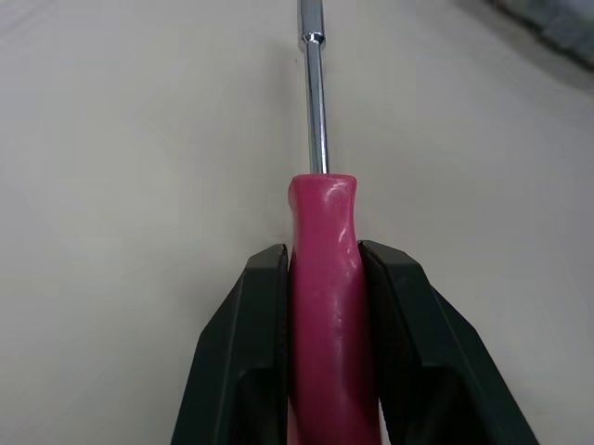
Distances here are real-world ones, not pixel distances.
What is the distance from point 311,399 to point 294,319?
0.051 ft

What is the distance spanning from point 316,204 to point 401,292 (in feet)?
0.10

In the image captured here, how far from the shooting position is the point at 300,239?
86 millimetres

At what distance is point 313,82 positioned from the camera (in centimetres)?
10.8

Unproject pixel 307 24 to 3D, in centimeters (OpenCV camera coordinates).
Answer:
(0.4, -5.9, 11.0)

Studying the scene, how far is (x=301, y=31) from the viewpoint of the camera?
0.11 m

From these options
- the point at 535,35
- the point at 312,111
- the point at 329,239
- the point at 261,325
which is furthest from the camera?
the point at 535,35

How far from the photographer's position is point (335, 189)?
8.9 centimetres

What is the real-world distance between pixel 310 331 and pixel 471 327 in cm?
3.0

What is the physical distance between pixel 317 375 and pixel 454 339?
0.087ft

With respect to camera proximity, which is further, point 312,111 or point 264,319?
point 312,111

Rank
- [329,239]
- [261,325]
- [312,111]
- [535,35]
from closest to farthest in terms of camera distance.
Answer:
1. [261,325]
2. [329,239]
3. [312,111]
4. [535,35]

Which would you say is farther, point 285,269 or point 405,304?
point 285,269

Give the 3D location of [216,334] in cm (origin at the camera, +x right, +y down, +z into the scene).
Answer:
(-1.4, 2.0, 6.4)

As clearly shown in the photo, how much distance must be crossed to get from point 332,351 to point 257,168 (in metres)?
0.08

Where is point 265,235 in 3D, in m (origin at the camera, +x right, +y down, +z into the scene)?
(-0.010, 0.005, 0.127)

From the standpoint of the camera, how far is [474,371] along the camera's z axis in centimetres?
5.8

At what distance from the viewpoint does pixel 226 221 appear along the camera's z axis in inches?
5.09

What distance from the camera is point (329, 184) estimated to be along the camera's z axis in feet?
0.29

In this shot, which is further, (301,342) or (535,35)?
(535,35)

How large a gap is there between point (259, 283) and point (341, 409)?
1.12 inches

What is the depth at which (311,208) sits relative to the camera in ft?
0.29

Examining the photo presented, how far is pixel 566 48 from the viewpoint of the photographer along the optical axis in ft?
0.50
